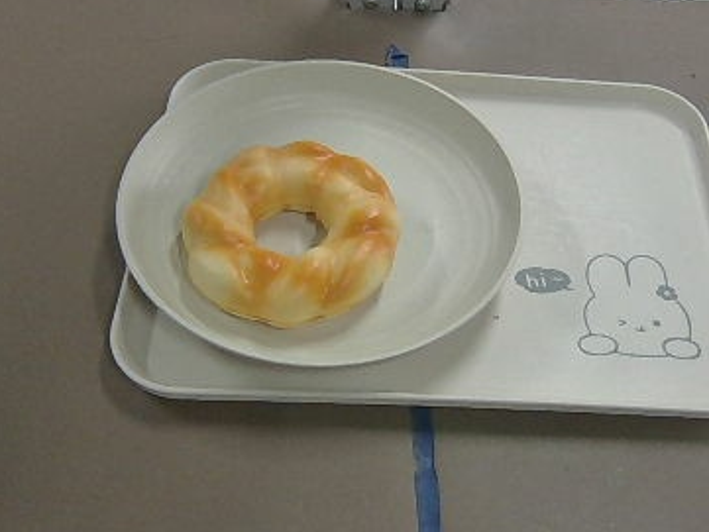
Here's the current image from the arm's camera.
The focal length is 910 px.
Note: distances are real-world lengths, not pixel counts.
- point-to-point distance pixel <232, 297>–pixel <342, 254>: 5.4 centimetres
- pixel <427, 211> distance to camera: 47.8 centimetres
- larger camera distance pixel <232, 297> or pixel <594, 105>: pixel <594, 105>
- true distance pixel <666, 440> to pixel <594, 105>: 22.1 centimetres
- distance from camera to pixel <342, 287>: 41.9 centimetres
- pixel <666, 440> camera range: 40.6 centimetres
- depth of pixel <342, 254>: 42.7 centimetres
